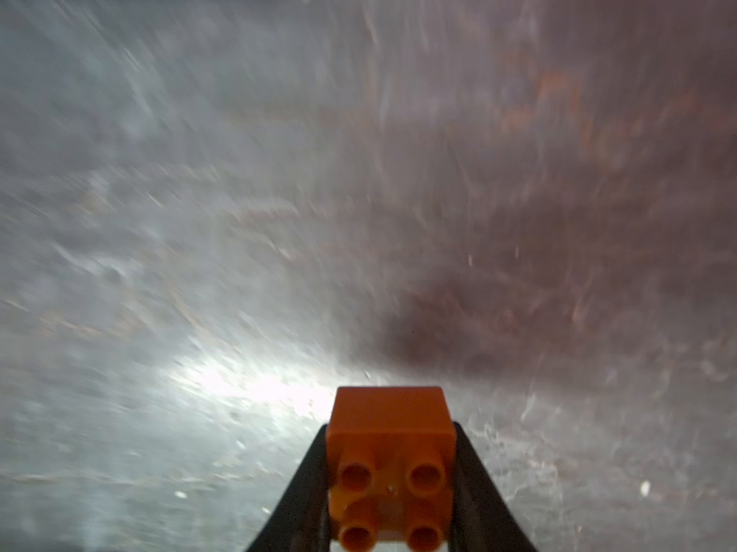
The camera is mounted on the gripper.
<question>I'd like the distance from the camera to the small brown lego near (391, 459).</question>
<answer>0.074 m</answer>
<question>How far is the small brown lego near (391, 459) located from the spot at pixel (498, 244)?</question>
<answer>0.082 m</answer>
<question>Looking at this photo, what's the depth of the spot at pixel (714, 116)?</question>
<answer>0.107 m</answer>
